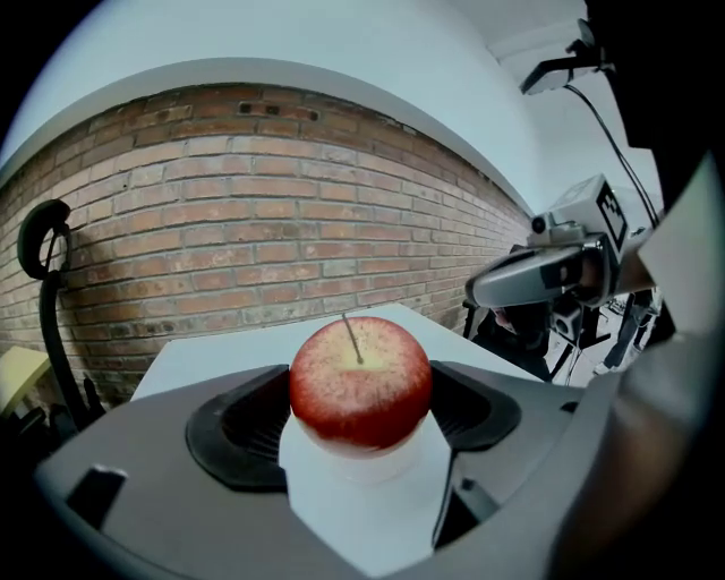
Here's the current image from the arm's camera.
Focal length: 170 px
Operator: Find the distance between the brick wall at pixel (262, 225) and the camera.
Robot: 381 mm.
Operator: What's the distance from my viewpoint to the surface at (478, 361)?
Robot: 332 mm.
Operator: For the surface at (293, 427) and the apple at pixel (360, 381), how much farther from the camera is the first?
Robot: 142 mm.
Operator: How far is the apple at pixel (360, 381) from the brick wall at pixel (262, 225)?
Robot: 450 mm.
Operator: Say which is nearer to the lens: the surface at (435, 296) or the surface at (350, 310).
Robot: The surface at (350, 310).
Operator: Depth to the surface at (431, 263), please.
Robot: 724 mm.
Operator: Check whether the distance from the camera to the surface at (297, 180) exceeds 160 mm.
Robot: Yes.
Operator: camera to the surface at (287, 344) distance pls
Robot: 388 mm.
